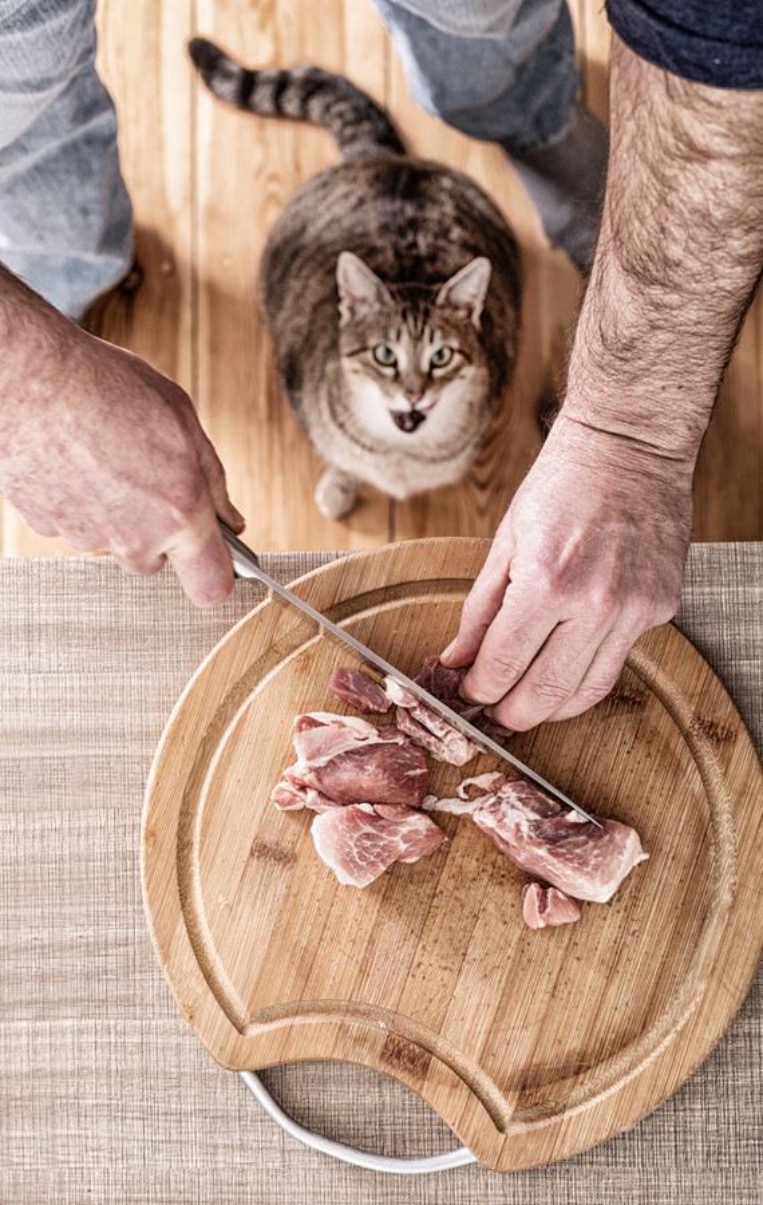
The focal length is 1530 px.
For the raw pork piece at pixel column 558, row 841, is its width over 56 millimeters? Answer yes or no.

no

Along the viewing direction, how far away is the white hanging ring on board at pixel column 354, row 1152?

76 centimeters

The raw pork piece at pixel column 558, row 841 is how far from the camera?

75 centimeters

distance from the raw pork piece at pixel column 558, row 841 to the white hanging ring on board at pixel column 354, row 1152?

19 centimeters

